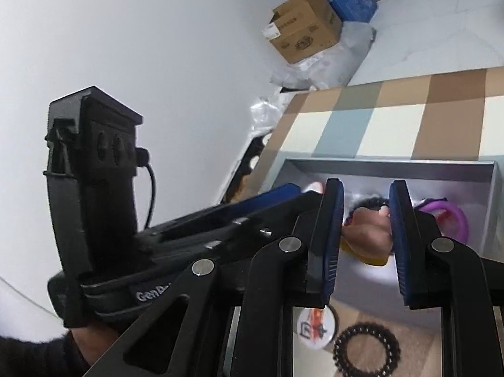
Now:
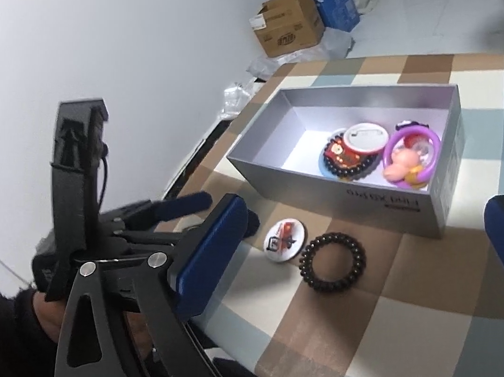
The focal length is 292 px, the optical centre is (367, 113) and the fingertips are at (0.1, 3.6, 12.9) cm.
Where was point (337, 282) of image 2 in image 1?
[371, 373]
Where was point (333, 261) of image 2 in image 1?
[366, 352]
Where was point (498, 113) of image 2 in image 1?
out of view
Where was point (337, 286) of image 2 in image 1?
out of view
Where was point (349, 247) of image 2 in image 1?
[381, 340]
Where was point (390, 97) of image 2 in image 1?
[414, 168]
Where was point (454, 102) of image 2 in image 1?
[495, 183]
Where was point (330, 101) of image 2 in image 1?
[343, 171]
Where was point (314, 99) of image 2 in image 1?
[326, 167]
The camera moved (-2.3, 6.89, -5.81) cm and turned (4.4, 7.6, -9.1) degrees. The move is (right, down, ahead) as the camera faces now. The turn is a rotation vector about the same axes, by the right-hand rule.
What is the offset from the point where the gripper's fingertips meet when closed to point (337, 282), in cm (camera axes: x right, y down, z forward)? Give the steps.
Match in image 1: (371, 373)
Lens distortion: too large to triangulate
Depth ≈ 18.0 cm
Right of the camera ≈ -2.1 cm
Down from the camera ≈ 11.9 cm
Offset = (right, down, depth) - fingertips = (-2.1, 11.9, 18.0) - (0.1, 3.6, 12.9) = (-2.2, 8.3, 5.1) cm
Between the fingers? no
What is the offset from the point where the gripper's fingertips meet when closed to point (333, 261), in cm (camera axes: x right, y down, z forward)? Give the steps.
Match in image 1: (366, 352)
Lens distortion: too large to triangulate
Depth ≈ 20.1 cm
Right of the camera ≈ -2.6 cm
Down from the camera ≈ 11.4 cm
Offset = (right, down, depth) - fingertips = (-2.6, 11.4, 20.1) - (0.1, 3.6, 12.9) = (-2.7, 7.8, 7.2) cm
Between the fingers? no
